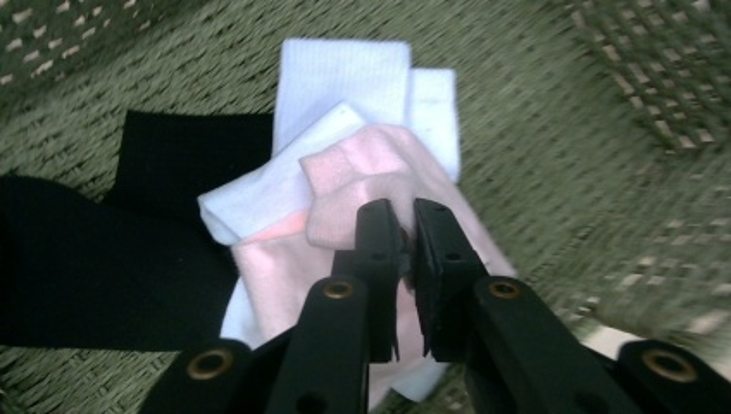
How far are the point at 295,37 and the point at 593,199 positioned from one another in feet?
0.672

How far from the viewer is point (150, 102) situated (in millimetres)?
198

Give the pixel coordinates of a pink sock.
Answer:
(345,181)

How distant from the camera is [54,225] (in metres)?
0.168

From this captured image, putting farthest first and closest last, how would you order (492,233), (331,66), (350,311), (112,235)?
(492,233)
(331,66)
(112,235)
(350,311)

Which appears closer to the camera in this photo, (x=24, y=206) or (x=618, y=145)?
(x=24, y=206)

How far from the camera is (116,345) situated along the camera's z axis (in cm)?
17.9

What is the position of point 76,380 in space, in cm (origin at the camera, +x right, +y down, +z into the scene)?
(-14.1, 8.4, 18.1)

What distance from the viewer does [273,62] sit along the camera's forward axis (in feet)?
0.689

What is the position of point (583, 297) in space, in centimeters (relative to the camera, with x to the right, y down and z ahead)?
(10.0, 4.2, 17.1)

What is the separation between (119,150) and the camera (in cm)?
18.5

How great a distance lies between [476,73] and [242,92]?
0.139m

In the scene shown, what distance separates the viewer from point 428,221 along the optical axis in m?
0.096

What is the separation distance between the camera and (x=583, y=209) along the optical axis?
0.230m

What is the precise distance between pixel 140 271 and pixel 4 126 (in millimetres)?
107

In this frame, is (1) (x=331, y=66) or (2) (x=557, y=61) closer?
(1) (x=331, y=66)

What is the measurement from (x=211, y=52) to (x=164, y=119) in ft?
0.152

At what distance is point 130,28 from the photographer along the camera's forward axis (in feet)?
0.649
